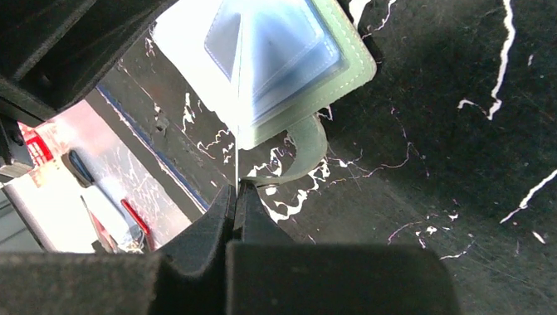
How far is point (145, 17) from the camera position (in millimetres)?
122

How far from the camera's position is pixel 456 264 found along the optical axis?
0.149 meters

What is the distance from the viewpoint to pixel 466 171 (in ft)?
0.407

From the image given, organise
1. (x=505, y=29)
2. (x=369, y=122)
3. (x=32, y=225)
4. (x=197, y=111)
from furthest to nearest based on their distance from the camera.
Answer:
1. (x=32, y=225)
2. (x=197, y=111)
3. (x=369, y=122)
4. (x=505, y=29)

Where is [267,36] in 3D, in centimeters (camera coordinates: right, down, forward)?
(-0.4, -4.8, 14.3)

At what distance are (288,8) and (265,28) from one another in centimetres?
1.6

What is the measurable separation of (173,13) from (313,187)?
0.116m

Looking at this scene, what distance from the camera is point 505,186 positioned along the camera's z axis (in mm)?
118

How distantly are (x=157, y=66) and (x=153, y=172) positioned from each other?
152 millimetres

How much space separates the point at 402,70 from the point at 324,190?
80 millimetres

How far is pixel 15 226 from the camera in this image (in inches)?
77.65

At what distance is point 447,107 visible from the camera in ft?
0.384

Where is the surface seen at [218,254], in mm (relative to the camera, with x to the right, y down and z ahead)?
(-13, 20, 76)

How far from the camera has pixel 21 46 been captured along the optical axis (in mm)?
96

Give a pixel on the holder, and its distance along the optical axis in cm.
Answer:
(278, 37), 14.0 cm

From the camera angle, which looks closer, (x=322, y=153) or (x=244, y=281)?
(x=244, y=281)

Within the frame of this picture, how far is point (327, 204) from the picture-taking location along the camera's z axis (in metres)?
0.187

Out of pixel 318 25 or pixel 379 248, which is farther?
pixel 318 25
